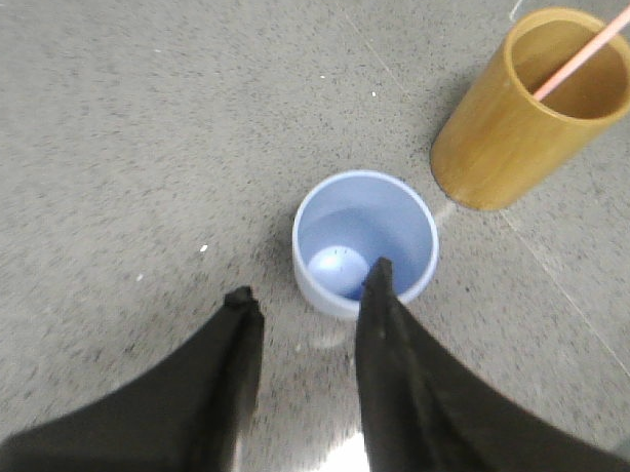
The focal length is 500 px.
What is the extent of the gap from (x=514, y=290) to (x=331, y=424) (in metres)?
0.164

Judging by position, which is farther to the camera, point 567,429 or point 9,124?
point 9,124

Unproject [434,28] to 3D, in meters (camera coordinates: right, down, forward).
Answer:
(0.107, -0.186, 0.443)

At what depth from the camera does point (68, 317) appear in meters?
0.342

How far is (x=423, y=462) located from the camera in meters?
0.076

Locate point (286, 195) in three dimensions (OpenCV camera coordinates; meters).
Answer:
(-0.022, -0.031, 0.383)

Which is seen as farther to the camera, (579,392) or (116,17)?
(116,17)

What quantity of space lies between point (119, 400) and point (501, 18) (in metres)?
0.482

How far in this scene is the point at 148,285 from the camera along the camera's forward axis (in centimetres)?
35.3

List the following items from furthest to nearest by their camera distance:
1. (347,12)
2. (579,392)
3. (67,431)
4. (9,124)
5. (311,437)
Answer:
(347,12)
(9,124)
(579,392)
(311,437)
(67,431)

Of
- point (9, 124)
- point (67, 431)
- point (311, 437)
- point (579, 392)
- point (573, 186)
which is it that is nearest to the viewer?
point (67, 431)

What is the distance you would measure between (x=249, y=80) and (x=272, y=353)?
21.9 centimetres

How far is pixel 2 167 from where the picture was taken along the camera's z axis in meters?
0.370

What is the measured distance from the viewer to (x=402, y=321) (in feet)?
0.335

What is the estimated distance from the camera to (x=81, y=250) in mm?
356

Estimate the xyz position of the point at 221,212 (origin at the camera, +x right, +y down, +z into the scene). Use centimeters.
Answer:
(-7.0, -1.7, 37.4)

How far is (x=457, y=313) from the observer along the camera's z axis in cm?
36.6

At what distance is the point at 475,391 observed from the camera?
0.079m

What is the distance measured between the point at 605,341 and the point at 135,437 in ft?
1.272

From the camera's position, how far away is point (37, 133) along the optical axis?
0.380 meters

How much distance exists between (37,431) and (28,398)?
310 millimetres

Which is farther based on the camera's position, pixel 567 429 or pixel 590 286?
pixel 590 286

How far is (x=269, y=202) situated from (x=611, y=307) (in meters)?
0.266
